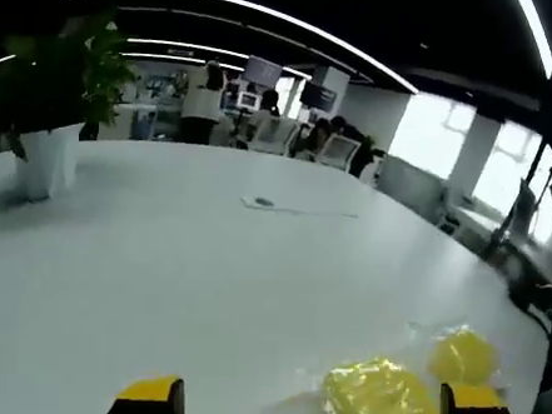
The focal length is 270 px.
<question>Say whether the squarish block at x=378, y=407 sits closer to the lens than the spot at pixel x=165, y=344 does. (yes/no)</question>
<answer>yes</answer>
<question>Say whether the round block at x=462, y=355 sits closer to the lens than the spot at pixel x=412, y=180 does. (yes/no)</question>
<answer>yes</answer>
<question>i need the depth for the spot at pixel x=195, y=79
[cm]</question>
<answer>232.8 cm</answer>
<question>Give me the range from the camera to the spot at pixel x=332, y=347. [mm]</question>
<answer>228 mm</answer>
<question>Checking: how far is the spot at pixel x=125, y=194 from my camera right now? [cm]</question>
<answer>43.0 cm</answer>
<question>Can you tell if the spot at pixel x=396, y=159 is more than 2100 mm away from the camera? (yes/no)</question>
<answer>no</answer>
